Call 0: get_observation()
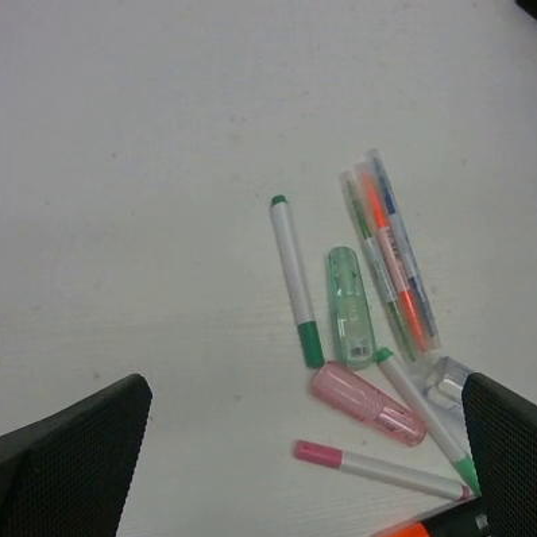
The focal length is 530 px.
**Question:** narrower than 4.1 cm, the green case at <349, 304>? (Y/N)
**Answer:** Y

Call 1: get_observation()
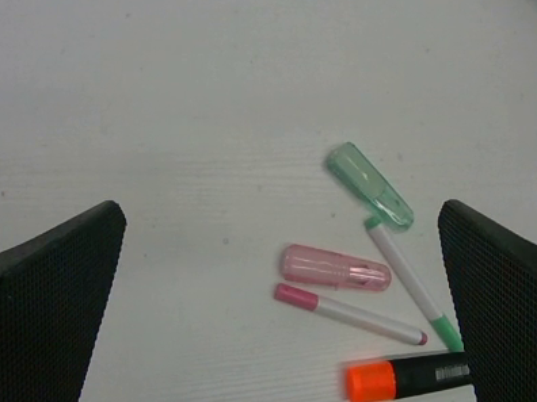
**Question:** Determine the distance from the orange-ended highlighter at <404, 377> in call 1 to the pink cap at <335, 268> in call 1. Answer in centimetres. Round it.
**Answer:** Around 9 cm, point to point.

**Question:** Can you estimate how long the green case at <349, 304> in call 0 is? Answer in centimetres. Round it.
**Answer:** Maybe 9 cm.

